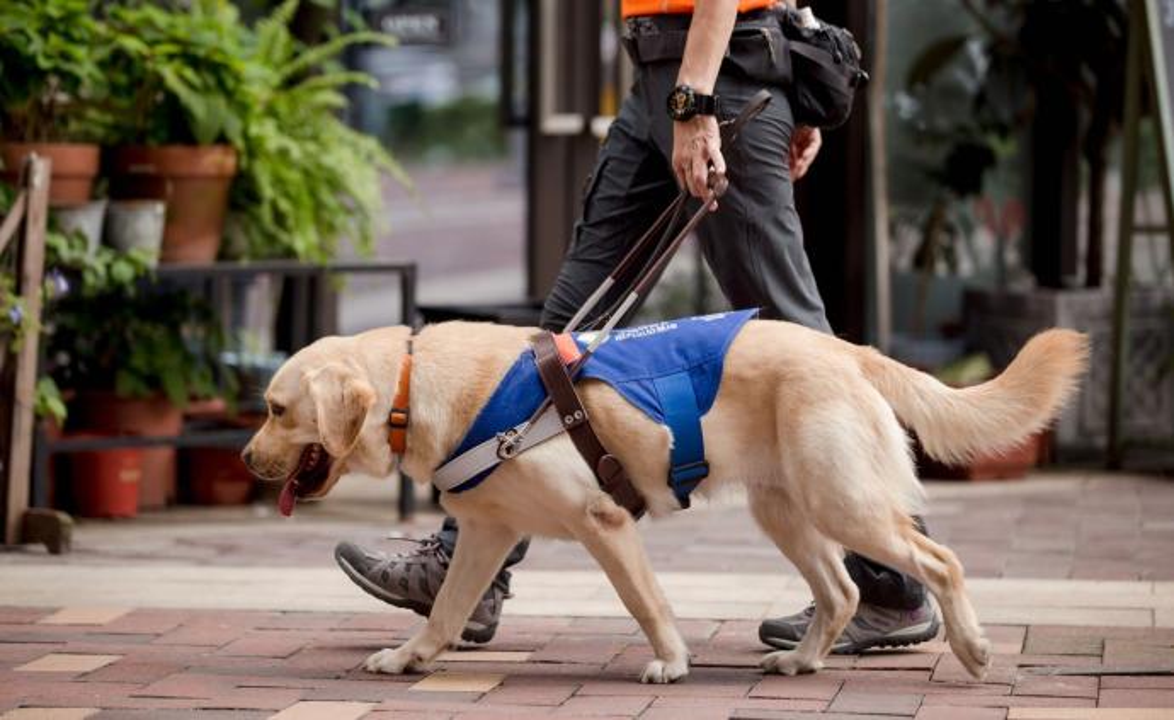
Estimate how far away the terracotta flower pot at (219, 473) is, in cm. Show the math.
Edge pixels: (186, 481), (255, 481)
Actual size ≈ 24.6 cm
Size in pixels = 255 − 186 = 69 px
Focal length ≈ 4160 px
Depth = focal length × actual size ÷ size in pixels = 4160 × 24.6 ÷ 69 = 1483.1 cm
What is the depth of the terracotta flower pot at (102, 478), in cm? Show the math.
Edge pixels: (70, 481), (141, 481)
Actual size ≈ 23.8 cm
Size in pixels = 141 − 70 = 71 px
Depth = focal length × actual size ÷ size in pixels = 4160 × 23.8 ÷ 71 = 1394.5 cm
